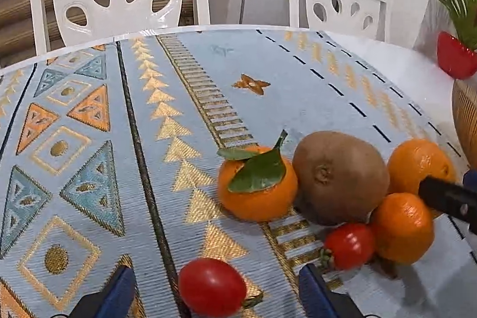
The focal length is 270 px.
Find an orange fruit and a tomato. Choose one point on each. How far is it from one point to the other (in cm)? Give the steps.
Orange fruit: pixel (403, 222), depth ≈ 12.0 cm
Tomato: pixel (213, 289), depth ≈ 11.1 cm
Offset across the image ≈ 10.6 cm
Depth offset = 12.0 - 11.1 = 0.9 cm
Distance = √(offset across the image² + depth offset²) = √(10.6² + 0.9²) = 10.6 cm
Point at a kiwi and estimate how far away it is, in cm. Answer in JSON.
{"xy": [342, 173], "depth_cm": 13.2}
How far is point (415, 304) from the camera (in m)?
0.129
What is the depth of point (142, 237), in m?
0.151
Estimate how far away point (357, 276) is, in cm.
14.2
